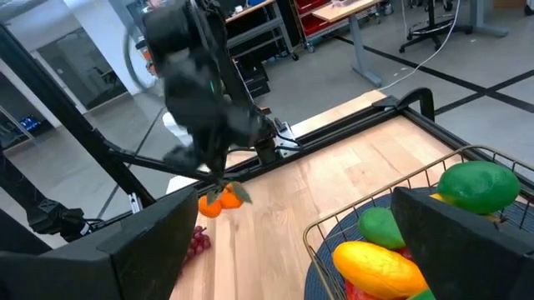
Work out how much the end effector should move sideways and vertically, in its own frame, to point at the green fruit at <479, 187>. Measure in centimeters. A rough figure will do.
Right: 23 centimeters, down: 9 centimeters.
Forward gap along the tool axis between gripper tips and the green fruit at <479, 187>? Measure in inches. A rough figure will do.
7 inches.
